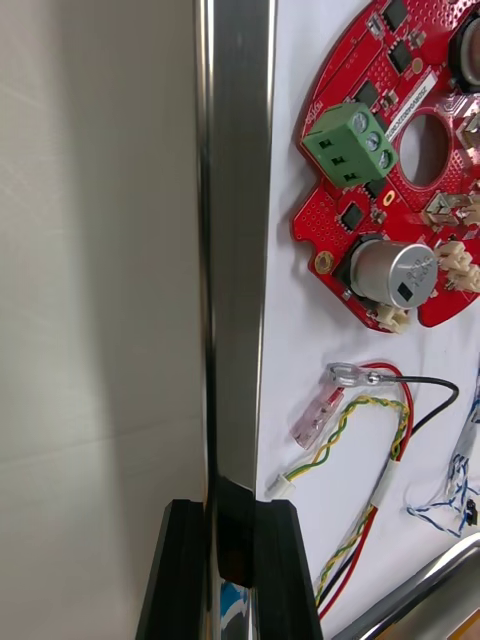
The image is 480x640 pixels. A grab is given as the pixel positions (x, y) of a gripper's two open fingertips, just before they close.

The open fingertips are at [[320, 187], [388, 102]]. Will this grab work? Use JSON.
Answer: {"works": true}

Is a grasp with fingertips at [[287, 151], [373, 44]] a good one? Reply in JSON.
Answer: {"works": false, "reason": "slips"}

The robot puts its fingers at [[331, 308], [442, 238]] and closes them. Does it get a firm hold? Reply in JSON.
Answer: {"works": true}

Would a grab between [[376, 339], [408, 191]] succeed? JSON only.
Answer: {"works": true}

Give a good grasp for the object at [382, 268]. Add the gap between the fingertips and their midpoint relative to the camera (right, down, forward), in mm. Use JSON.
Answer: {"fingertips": [[367, 326], [414, 210]], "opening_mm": 47, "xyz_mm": [61, -19, 151]}

